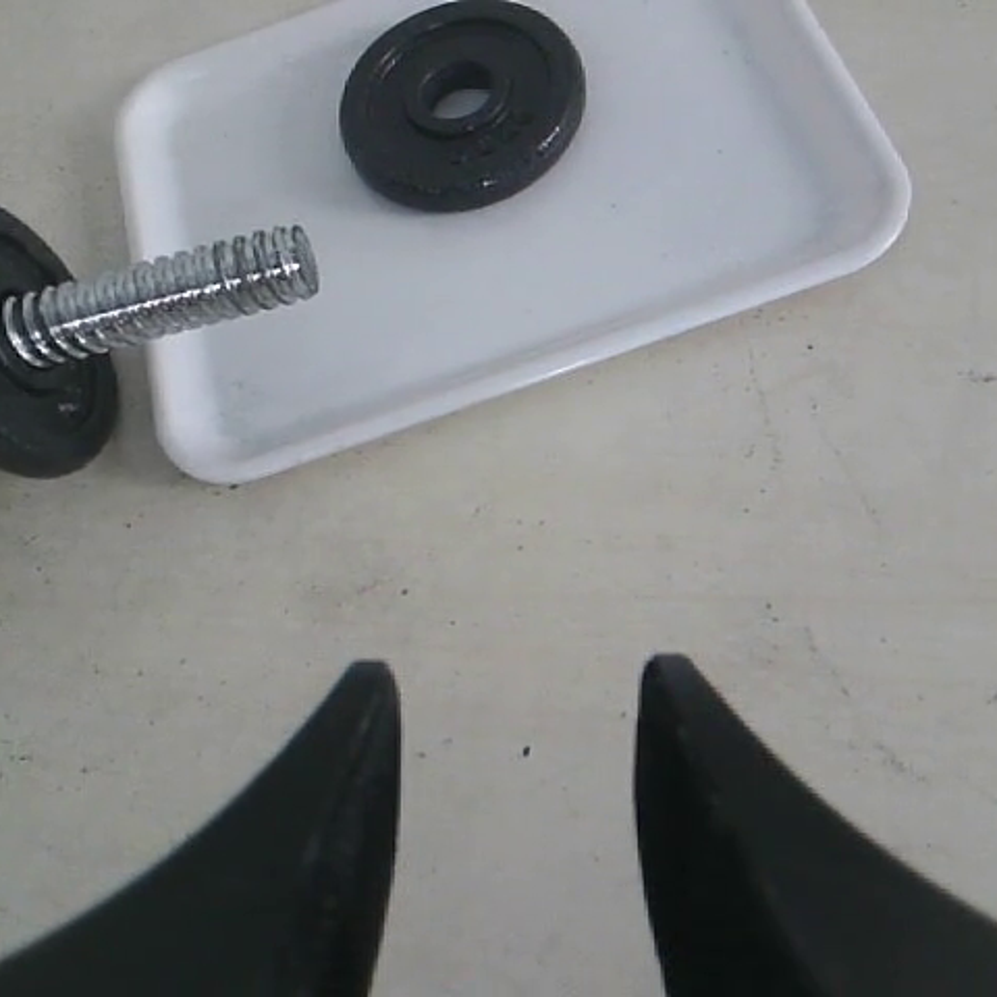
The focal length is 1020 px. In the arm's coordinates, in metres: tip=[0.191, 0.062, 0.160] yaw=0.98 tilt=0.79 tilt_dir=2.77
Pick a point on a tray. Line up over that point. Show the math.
Tray: pixel (730, 177)
Going straight down, the gripper lands at: (642, 825)
Offset right in the picture ≈ 0.038 m
Offset up in the picture ≈ 0.212 m
Picture right, in the arm's axes = (cos(yaw), sin(yaw)) = (cos(0.98), sin(0.98)) = (0.557, 0.830)
Picture up, in the arm's axes = (-sin(yaw), cos(yaw)) = (-0.830, 0.557)
Move = offset right × picture right + offset up × picture up = 0.038 × (0.557, 0.830) + 0.212 × (-0.830, 0.557) = (-0.155, 0.150) m
Target = tip + move = (0.191, 0.062) + (-0.155, 0.150) = (0.036, 0.212) m
Length of the move = √((-0.155)² + 0.150²) = 0.216 m
Already lined up (within 0.02 m)? 0.216 ≥ 0.02, so no
